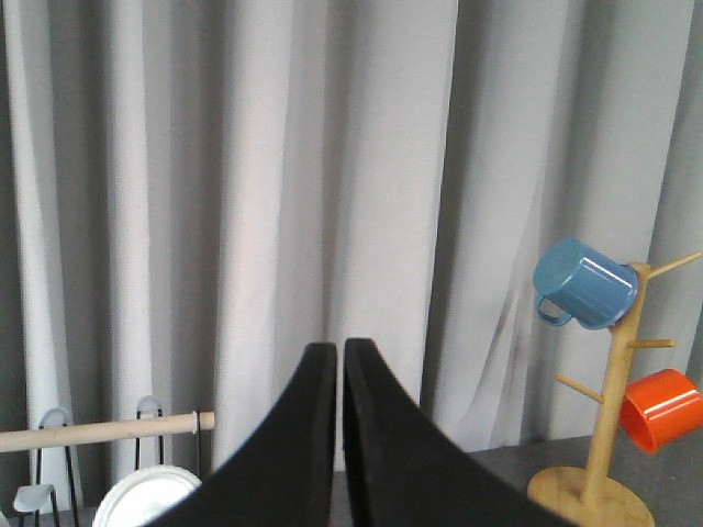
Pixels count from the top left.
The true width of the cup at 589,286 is 3.8 in.
